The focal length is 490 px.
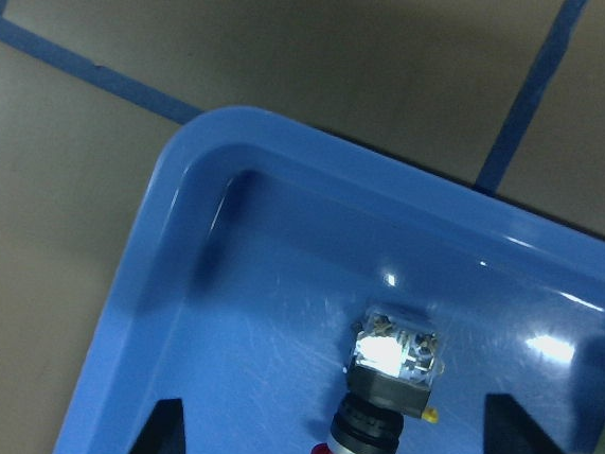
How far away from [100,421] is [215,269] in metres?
0.08

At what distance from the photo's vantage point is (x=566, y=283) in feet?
0.68

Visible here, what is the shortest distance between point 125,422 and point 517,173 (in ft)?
0.67

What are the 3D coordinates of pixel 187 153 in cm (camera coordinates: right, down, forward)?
(-4.5, -2.8, 18.9)

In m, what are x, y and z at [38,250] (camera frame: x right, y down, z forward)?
(-0.121, 0.011, 0.222)

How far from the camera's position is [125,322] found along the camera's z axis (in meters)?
0.20

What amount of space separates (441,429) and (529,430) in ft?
0.34

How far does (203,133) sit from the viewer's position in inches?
7.40

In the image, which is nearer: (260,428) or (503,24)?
(503,24)

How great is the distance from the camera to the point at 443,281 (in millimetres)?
214

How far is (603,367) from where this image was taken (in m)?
0.21

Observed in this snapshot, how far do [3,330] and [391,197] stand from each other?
189mm

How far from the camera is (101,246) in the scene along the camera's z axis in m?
0.22

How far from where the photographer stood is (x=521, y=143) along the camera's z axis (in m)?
0.21

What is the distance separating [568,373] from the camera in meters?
0.22

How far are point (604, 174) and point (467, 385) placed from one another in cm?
10.7

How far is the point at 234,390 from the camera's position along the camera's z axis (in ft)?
0.73

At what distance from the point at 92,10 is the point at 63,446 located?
18.8cm

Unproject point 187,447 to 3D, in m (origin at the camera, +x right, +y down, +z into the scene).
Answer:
(-0.054, 0.102, 0.227)
